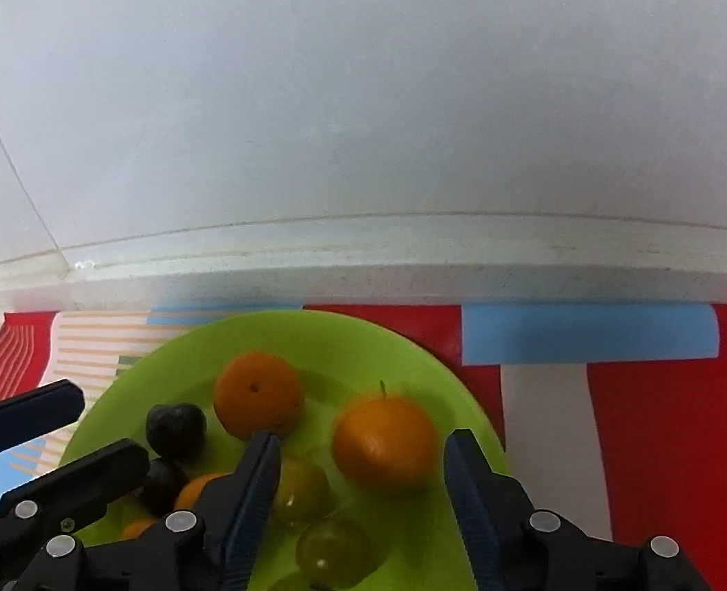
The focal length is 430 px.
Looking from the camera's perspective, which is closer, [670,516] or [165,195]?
[670,516]

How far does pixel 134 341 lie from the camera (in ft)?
0.800

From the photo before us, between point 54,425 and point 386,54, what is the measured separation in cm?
19.7

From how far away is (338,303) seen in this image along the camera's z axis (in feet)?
0.763

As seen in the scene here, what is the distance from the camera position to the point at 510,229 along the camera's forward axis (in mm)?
203

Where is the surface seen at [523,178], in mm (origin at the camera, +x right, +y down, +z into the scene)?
(75, -56, 186)

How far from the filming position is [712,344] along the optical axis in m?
0.180

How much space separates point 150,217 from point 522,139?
0.205 m

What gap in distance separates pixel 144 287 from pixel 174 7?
0.170 metres

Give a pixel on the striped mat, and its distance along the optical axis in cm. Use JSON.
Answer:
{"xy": [701, 438], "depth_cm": 15.2}

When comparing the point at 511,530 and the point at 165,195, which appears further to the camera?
the point at 165,195

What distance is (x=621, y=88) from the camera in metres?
0.144

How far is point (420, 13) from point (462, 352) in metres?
0.157

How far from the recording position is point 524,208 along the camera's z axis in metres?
0.197

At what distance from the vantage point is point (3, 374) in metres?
0.243

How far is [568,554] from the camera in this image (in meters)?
0.062

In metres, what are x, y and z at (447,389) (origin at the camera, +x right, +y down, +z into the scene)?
(0.036, 0.041, 0.179)

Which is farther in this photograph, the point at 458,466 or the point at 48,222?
the point at 48,222
